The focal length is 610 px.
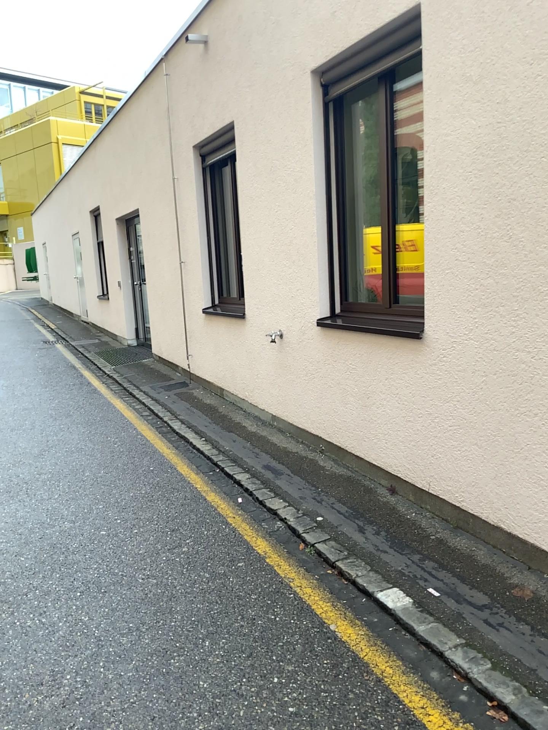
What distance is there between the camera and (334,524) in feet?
11.4

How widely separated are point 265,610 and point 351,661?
1.59 feet

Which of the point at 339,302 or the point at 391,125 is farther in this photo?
the point at 339,302

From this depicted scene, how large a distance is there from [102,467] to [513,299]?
3141mm

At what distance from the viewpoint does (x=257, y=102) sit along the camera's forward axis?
15.8 feet

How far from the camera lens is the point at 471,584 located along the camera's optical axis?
9.07 ft

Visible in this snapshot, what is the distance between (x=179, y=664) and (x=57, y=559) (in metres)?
1.13

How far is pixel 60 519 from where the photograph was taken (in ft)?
12.0

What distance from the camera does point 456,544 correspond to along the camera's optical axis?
3.12 m

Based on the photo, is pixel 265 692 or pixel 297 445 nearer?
pixel 265 692

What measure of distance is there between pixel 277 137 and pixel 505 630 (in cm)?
366

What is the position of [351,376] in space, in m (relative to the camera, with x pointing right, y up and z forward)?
(0.53, -0.13, 4.13)

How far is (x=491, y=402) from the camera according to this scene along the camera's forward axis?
299 centimetres

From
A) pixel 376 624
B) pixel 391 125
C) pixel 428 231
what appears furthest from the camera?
pixel 391 125

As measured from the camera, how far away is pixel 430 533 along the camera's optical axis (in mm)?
3256

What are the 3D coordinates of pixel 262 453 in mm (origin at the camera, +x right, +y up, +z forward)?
(-78, -743, 4672)

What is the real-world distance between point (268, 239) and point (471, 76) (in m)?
2.35

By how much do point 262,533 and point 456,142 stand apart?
2.33 meters

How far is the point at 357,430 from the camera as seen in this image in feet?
13.6

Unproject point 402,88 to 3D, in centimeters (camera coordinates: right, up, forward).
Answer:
(75, 156, 353)

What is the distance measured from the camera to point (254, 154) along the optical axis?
4938 millimetres

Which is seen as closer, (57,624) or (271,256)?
(57,624)

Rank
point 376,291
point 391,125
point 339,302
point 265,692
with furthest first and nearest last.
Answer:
1. point 339,302
2. point 376,291
3. point 391,125
4. point 265,692
